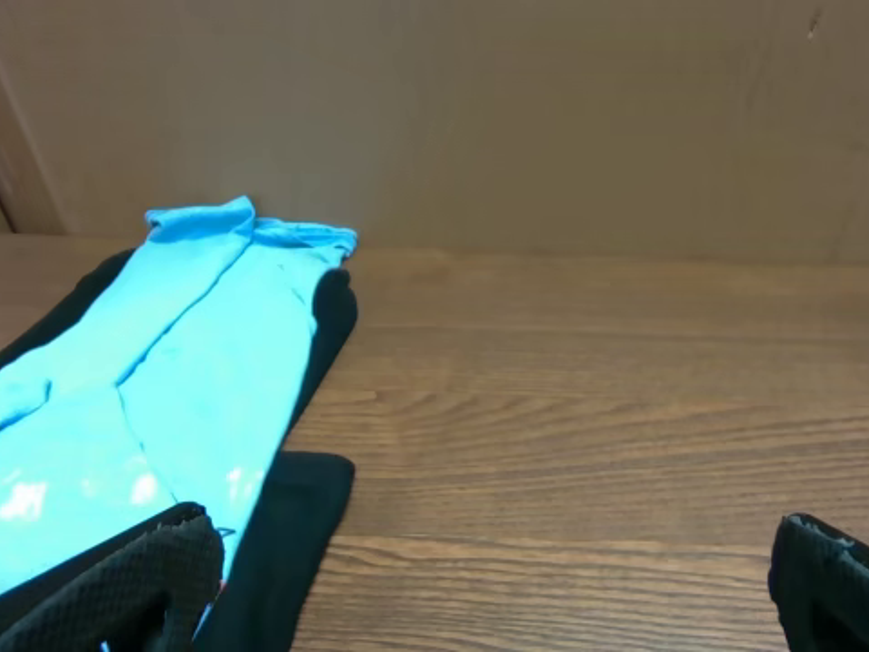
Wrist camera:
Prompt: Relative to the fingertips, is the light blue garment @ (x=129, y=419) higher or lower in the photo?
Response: higher

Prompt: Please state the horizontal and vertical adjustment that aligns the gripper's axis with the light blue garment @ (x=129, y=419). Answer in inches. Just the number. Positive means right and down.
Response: [-8.5, 5.0]

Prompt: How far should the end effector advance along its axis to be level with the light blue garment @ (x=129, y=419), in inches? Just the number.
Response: 8.4

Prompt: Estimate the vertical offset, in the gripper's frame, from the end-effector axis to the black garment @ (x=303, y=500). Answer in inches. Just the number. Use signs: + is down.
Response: 5.6

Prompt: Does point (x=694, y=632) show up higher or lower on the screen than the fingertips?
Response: lower

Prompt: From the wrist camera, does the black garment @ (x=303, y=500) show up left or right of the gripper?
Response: left

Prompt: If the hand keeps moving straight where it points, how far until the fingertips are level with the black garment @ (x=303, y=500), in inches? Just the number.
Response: 6.4

